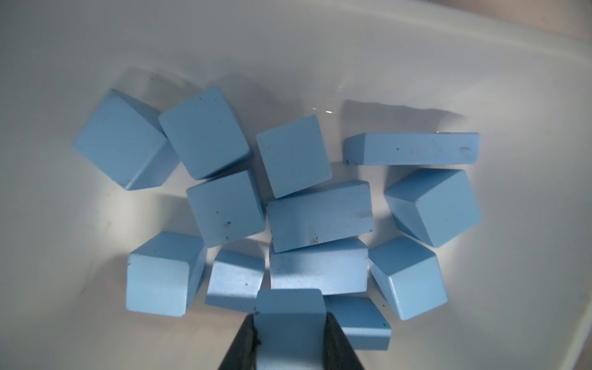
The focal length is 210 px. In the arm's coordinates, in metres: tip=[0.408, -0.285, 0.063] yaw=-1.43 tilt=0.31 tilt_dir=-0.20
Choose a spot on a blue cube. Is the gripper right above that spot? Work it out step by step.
Blue cube: pixel (122, 140)
Where the gripper would land: (289, 315)
Gap right in the image ≈ -0.074 m
Gap up in the image ≈ 0.074 m
Image right, in the arm's axes = (cos(yaw), sin(yaw)) = (cos(-1.43), sin(-1.43)) = (0.140, -0.990)
Image up, in the arm's axes = (-sin(yaw), cos(yaw)) = (0.990, 0.140)
Move = gap right * image right + gap up * image up = -0.074 * (0.140, -0.990) + 0.074 * (0.990, 0.140) = (0.063, 0.084) m
Goal = tip + move = (0.408, -0.285) + (0.063, 0.084) = (0.471, -0.201) m
Distance to move = sqrt(0.063^2 + 0.084^2) = 0.105 m
Lined up (within 0.02 m)? 0.105 >= 0.02, so no
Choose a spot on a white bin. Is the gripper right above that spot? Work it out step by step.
White bin: pixel (200, 49)
Where the gripper would land: (289, 315)
Gap right in the image ≈ -0.043 m
Gap up in the image ≈ 0.119 m
Image right, in the arm's axes = (cos(yaw), sin(yaw)) = (cos(-1.43), sin(-1.43)) = (0.140, -0.990)
Image up, in the arm's axes = (-sin(yaw), cos(yaw)) = (0.990, 0.140)
Move = gap right * image right + gap up * image up = -0.043 * (0.140, -0.990) + 0.119 * (0.990, 0.140) = (0.112, 0.059) m
Goal = tip + move = (0.408, -0.285) + (0.112, 0.059) = (0.520, -0.226) m
Distance to move = sqrt(0.112^2 + 0.059^2) = 0.127 m
Lined up (within 0.02 m)? 0.127 >= 0.02, so no
